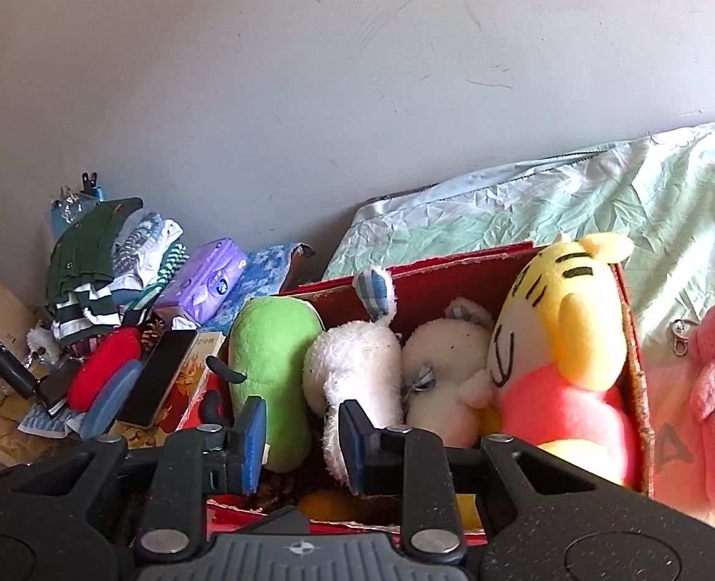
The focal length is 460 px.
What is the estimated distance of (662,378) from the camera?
0.992ft

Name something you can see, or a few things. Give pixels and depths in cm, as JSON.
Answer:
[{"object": "red box", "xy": [635, 363], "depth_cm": 19.2}]

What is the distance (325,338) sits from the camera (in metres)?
0.309

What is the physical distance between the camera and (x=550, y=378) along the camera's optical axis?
207 millimetres

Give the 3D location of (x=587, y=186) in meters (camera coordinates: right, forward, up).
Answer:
(0.293, 0.522, 0.129)

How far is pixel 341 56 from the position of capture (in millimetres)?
602

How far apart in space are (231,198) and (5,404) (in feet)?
2.553

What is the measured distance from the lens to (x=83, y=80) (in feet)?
2.405

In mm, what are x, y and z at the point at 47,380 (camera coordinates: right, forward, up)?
(-631, 782, -188)

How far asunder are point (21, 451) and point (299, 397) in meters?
1.131

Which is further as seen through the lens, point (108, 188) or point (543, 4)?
point (108, 188)

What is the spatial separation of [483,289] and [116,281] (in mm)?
629

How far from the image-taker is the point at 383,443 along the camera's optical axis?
10.2 centimetres

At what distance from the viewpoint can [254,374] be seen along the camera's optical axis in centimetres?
31.4

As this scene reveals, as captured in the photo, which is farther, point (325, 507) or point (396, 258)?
point (396, 258)

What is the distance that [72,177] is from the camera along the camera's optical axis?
938mm

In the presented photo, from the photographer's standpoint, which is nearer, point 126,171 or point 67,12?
point 67,12

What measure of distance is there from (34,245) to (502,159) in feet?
4.459
